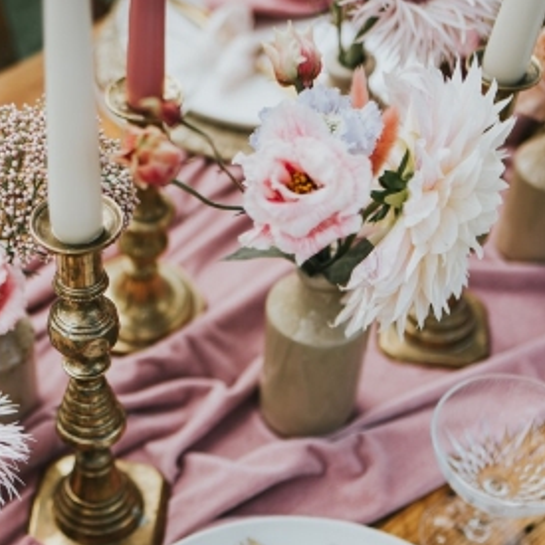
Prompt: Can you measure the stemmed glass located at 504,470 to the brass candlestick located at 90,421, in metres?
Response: They're about 0.275 m apart.

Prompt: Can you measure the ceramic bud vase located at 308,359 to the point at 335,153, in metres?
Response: They're about 0.222 m apart.

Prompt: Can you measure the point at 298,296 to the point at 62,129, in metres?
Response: They're about 0.268 m apart.

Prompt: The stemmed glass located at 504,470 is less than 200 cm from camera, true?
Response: Yep.

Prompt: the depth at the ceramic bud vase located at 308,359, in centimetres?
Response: Maybe 94.5 cm.

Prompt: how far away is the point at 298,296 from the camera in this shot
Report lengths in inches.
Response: Estimated at 36.9 in.

